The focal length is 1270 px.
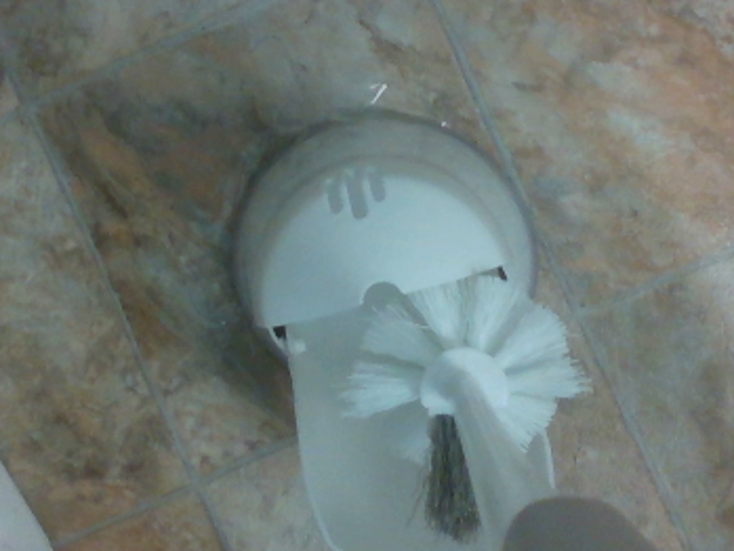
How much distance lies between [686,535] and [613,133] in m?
0.187

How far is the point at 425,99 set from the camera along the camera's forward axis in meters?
0.590

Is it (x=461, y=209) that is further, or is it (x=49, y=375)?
(x=49, y=375)

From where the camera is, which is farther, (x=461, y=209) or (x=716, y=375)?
(x=716, y=375)

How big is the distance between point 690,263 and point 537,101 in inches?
3.99

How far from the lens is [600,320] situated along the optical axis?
1.960 feet

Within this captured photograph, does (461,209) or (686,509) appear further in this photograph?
(686,509)

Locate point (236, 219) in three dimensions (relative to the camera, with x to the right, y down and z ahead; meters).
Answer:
(-0.061, -0.026, 0.596)

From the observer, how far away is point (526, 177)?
59.2 cm

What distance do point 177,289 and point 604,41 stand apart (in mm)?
228

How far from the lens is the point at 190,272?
59.8cm

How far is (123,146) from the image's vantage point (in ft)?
1.947

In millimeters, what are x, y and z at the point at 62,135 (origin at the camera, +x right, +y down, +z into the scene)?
(-144, -66, 593)

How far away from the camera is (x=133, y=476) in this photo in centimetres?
60.7

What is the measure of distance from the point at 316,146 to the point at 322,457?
15.3 centimetres

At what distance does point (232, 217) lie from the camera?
23.47 inches

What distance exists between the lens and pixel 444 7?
0.585 m

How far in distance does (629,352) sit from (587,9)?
6.24 inches

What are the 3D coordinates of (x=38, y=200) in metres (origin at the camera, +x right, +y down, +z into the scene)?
(-0.155, -0.035, 0.596)

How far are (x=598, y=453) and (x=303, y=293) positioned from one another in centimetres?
23.3

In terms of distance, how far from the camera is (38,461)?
0.608m
